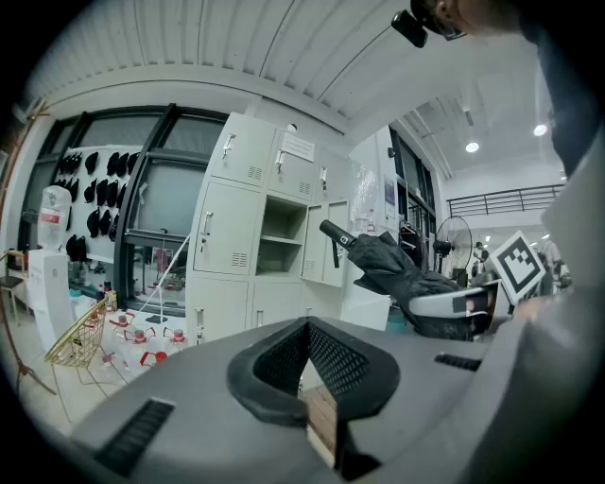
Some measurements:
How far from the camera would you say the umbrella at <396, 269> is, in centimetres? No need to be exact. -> 19cm
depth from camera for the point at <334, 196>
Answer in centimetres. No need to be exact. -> 91cm
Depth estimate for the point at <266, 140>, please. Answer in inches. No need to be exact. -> 28in
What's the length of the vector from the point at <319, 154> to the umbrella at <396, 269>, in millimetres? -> 924mm
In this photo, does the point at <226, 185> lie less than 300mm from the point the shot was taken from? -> no
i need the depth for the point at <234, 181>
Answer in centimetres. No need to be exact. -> 63cm
